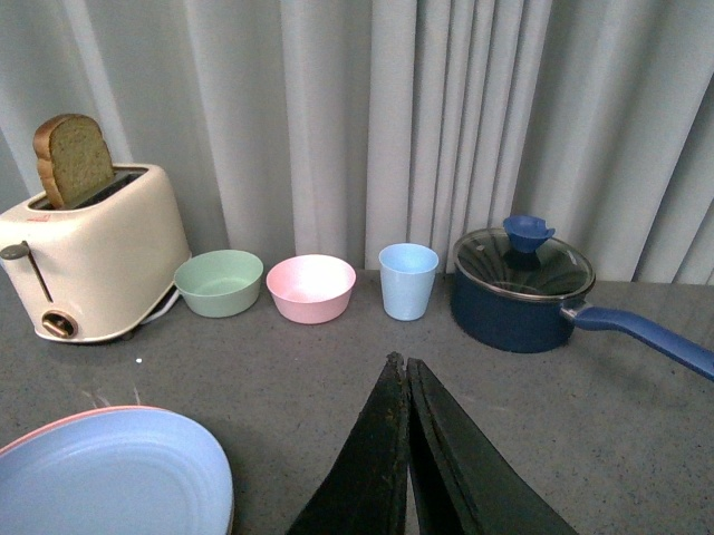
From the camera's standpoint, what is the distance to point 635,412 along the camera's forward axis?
0.450m

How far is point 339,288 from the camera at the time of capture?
60.9 centimetres

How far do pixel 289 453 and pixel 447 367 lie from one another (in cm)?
20.1

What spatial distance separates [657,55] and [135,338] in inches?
28.02

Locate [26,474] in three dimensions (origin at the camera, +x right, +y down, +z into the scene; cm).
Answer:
(-27.6, 16.8, 36.7)

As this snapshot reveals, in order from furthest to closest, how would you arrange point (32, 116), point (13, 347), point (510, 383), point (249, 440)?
point (32, 116) > point (13, 347) > point (510, 383) > point (249, 440)

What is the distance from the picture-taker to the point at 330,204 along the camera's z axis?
2.061ft

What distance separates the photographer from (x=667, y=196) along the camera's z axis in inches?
23.59

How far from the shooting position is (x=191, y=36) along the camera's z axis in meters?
0.519

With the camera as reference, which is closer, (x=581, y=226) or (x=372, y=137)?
(x=372, y=137)

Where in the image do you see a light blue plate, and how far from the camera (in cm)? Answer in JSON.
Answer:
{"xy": [112, 474], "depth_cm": 37.4}

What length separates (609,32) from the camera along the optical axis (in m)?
0.489

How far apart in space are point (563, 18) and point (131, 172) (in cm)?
57.6

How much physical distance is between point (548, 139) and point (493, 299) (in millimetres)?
243

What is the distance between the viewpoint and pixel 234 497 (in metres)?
0.374

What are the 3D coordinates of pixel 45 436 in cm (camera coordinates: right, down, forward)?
(-26.9, 14.1, 37.9)

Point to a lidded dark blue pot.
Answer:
(522, 289)

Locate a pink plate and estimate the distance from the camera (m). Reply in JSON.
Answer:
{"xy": [68, 420], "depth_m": 0.391}

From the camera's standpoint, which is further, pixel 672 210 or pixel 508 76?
pixel 672 210

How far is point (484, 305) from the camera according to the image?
51.4cm
